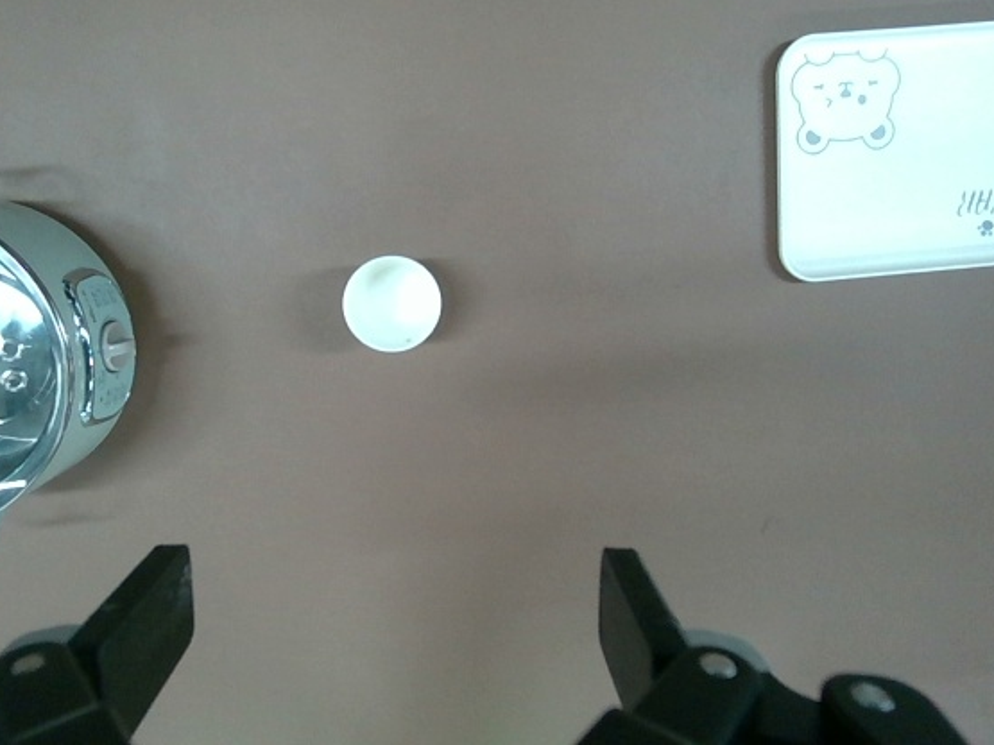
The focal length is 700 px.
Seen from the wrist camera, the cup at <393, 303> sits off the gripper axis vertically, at 1.7 inches up.
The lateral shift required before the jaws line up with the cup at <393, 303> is 1.1 inches left.
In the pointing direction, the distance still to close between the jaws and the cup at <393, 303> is 15.7 inches.
